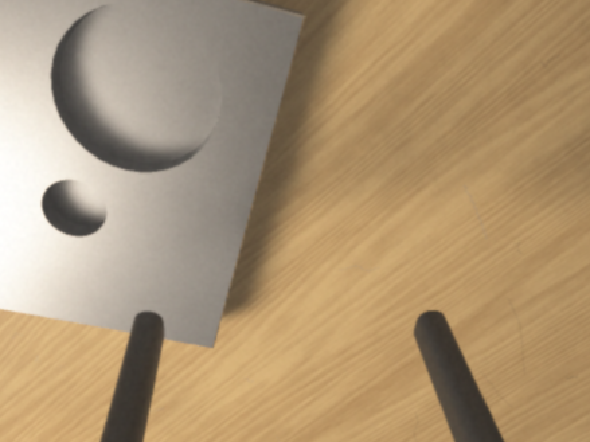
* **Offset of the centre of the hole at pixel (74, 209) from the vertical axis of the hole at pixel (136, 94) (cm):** 3.7 cm
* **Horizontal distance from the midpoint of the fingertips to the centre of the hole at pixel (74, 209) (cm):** 6.0 cm
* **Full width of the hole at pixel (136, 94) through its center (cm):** 4.1 cm
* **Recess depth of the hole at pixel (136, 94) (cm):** 0.6 cm
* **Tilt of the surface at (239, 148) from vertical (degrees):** 90°
